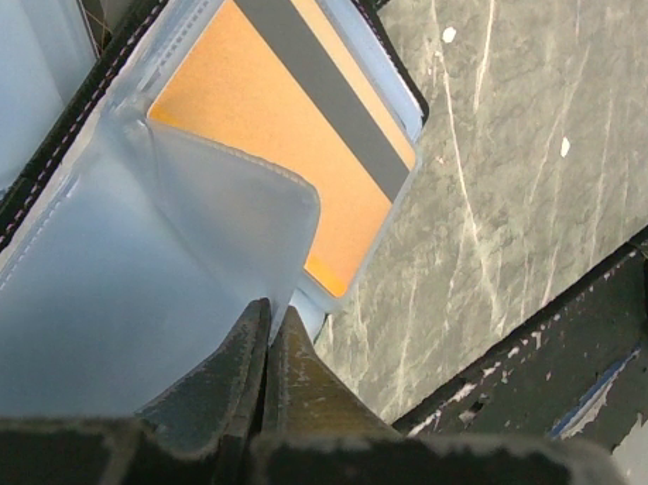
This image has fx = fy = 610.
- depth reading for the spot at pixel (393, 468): 33 millimeters
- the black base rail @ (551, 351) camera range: 313 millimeters
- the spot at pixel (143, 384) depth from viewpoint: 144 millimeters
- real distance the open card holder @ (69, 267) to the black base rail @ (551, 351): 256 millimeters
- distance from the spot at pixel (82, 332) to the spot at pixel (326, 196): 73 millimeters
